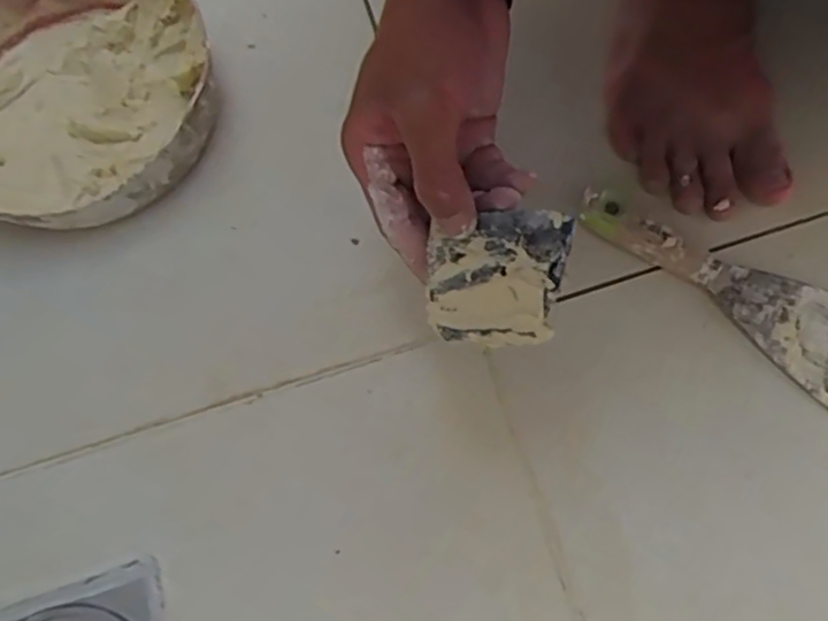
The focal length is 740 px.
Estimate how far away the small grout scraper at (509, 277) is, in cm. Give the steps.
Endpoints: (427, 257), (568, 257)
Real size: about 6.4 cm
Size in pixels = 568 - 427 = 141 px
Depth = focal length * real size / size in pixels = 740 * 6.4 / 141 = 33.6 cm
